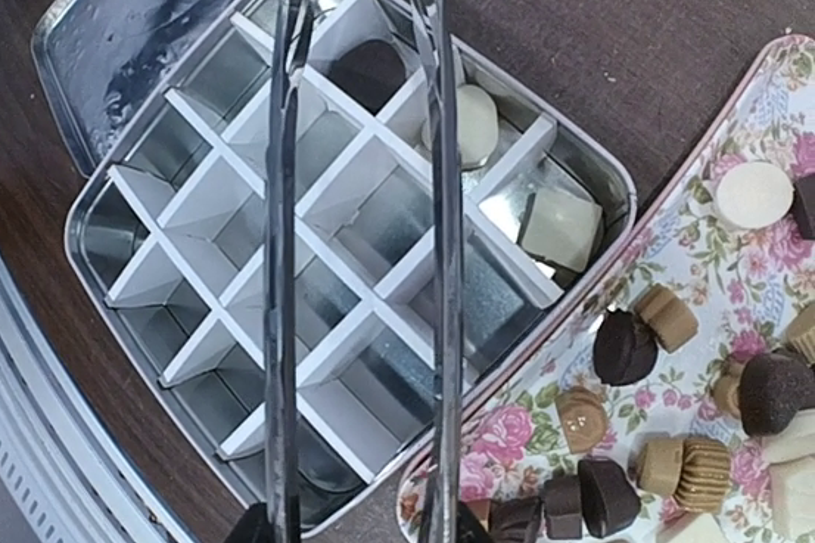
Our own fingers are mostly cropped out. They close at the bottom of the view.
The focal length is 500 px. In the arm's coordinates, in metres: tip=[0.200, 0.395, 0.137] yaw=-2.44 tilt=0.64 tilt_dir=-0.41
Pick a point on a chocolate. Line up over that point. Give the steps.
Chocolate: pixel (627, 347)
Going straight down, the gripper lands at: (425, 447)
Offset right in the picture ~ 0.073 m
Offset up in the picture ~ 0.030 m
Picture right, in the arm's axes = (cos(yaw), sin(yaw)) = (cos(-2.44), sin(-2.44)) = (-0.764, -0.645)
Picture up, in the arm's axes = (-sin(yaw), cos(yaw)) = (0.645, -0.764)
Move = offset right * picture right + offset up * picture up = 0.073 * (-0.764, -0.645) + 0.030 * (0.645, -0.764) = (-0.036, -0.070) m
Target = tip + move = (0.200, 0.395) + (-0.036, -0.070) = (0.164, 0.325) m
Distance to move = sqrt((-0.036)**2 + (-0.070)**2) = 0.079 m
Lined up before moving (within 0.02 m)? 0.079 >= 0.02, so no
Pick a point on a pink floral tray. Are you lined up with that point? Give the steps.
Pink floral tray: pixel (744, 282)
Going straight down, the gripper lands at: (425, 447)
Offset right in the picture ~ 0.135 m
Offset up in the picture ~ 0.052 m
Picture right, in the arm's axes = (cos(yaw), sin(yaw)) = (cos(-2.44), sin(-2.44)) = (-0.764, -0.645)
Picture up, in the arm's axes = (-sin(yaw), cos(yaw)) = (0.645, -0.764)
Move = offset right * picture right + offset up * picture up = 0.135 * (-0.764, -0.645) + 0.052 * (0.645, -0.764) = (-0.070, -0.127) m
Target = tip + move = (0.200, 0.395) + (-0.070, -0.127) = (0.130, 0.268) m
Distance to move = sqrt((-0.070)**2 + (-0.127)**2) = 0.145 m
Lined up (within 0.02 m)? 0.145 >= 0.02, so no
